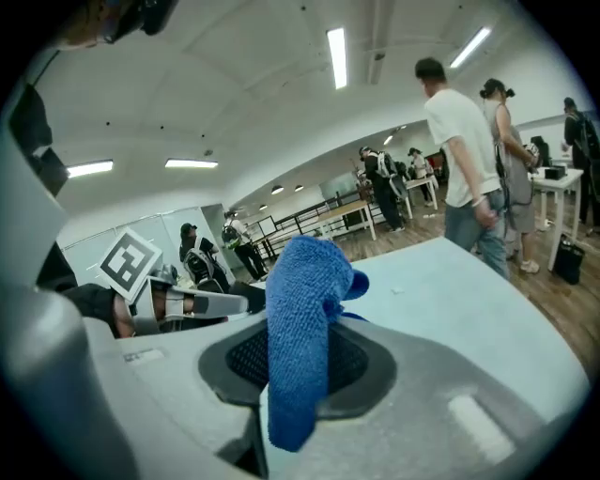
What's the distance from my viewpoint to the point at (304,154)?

Maybe 325.3 centimetres.

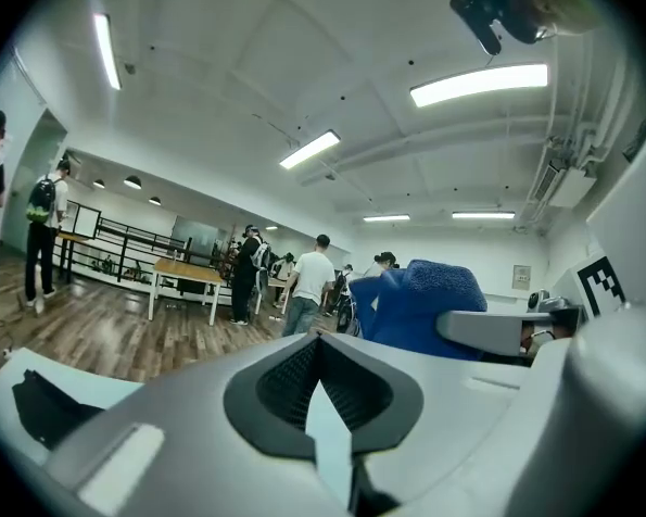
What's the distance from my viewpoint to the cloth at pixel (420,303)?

Maybe 13.0 centimetres.

